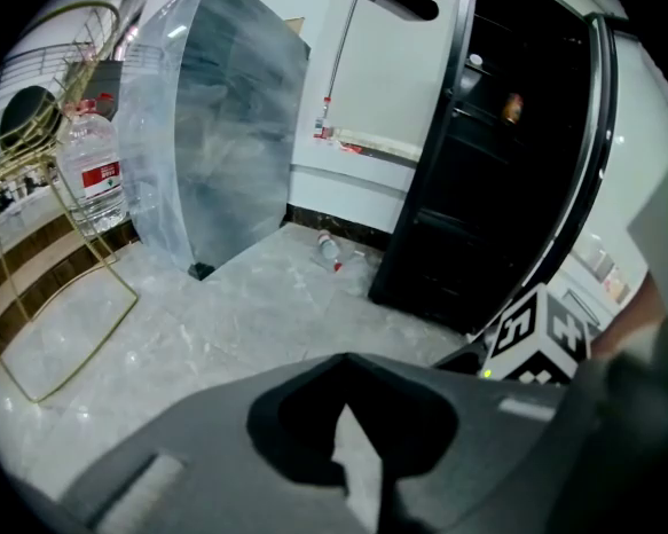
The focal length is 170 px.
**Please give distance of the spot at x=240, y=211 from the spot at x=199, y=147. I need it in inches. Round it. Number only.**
10

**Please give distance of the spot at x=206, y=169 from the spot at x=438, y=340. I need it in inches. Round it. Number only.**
32

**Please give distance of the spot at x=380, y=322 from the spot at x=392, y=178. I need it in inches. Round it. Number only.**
23

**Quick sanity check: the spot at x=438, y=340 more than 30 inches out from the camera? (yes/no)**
no

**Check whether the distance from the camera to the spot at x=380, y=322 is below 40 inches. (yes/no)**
yes

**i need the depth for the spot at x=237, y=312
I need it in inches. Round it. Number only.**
16

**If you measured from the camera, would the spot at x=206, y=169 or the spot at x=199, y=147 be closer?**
spot at x=199, y=147

